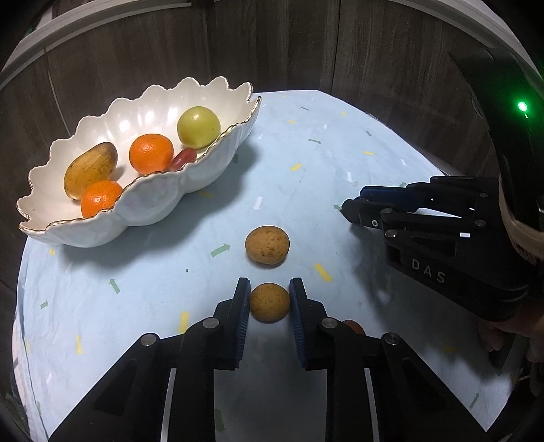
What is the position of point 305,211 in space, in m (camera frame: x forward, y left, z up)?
(0.165, -0.030, 0.016)

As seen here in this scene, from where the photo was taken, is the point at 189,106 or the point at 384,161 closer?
the point at 384,161

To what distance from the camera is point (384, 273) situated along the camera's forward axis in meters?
0.131

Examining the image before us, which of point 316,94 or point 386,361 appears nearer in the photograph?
point 386,361

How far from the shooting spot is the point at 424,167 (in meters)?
0.204

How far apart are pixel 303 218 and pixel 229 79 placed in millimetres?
555

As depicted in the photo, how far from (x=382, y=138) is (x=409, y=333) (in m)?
0.253

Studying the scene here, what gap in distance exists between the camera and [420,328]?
0.103 m

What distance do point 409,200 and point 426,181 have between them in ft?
0.356

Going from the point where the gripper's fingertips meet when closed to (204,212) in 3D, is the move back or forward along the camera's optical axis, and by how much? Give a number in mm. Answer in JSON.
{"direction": "forward", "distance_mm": 36}

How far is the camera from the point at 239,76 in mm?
458

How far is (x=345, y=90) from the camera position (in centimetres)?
35.4

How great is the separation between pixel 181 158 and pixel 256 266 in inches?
4.92

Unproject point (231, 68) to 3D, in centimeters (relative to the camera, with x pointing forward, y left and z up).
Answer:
(44.8, 10.4, 45.9)

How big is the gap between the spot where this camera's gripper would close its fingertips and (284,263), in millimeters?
19

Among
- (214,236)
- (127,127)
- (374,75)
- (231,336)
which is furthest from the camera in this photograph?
(374,75)

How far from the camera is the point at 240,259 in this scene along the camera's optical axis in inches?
5.54

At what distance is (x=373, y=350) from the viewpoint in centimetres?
6.2

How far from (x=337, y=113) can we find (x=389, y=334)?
1.064ft

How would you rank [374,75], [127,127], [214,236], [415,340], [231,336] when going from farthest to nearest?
[374,75], [127,127], [214,236], [415,340], [231,336]

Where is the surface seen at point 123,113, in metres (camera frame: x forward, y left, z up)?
(0.222, 0.222, 0.181)

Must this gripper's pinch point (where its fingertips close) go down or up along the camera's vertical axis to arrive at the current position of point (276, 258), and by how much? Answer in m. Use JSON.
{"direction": "up", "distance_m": 0.018}

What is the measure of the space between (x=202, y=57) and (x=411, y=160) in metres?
0.604

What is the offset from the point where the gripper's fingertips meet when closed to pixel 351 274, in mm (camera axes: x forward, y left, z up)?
(2, -57, 6)

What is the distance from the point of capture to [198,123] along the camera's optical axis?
18.2 cm

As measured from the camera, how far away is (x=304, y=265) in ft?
0.451

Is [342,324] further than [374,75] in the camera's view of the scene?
No
